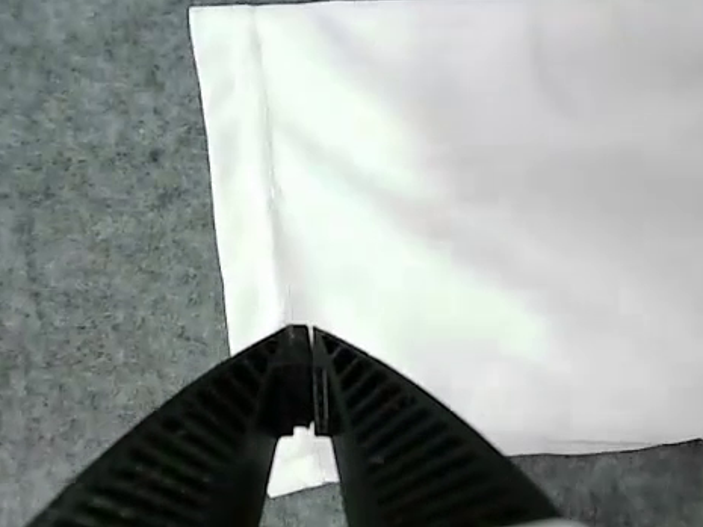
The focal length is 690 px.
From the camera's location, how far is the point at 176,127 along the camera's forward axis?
0.218 meters

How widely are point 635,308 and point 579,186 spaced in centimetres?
4.1

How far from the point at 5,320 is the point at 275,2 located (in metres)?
0.136

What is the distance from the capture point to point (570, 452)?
22.0 centimetres

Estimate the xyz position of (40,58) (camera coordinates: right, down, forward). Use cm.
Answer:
(-10.0, -6.6, 21.6)

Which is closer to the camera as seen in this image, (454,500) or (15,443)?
(454,500)

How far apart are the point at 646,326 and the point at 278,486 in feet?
0.414

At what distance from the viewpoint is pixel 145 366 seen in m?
0.226

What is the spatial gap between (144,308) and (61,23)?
95mm

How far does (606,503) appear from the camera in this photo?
22.3cm

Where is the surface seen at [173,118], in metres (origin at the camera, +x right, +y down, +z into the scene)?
(-0.057, -0.047, 0.218)

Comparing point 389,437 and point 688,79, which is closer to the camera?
point 389,437

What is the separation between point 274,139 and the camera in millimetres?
216

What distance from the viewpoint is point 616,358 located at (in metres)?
0.217

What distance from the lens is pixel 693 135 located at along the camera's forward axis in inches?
8.24

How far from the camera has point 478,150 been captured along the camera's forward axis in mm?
213

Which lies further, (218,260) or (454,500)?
(218,260)

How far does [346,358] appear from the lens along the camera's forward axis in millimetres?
122

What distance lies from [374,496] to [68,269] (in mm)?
166

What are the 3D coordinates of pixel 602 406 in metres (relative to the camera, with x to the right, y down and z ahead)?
(0.078, 0.044, 0.219)

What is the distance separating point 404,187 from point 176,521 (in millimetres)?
145
